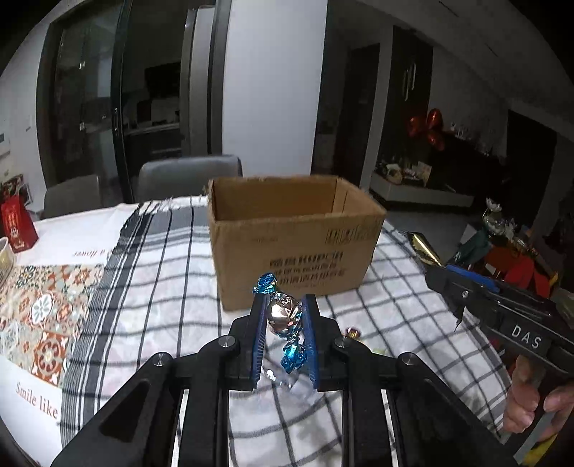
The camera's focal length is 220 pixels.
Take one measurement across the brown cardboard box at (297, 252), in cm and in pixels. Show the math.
Actual size ≈ 20.1 cm
Opposite edges: (296, 176), (299, 297)
Size in the image = √((299 − 296)² + (297 − 176)²) = 121 px
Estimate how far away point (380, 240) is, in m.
0.50
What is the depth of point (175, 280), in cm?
35.1
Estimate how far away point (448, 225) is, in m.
2.26
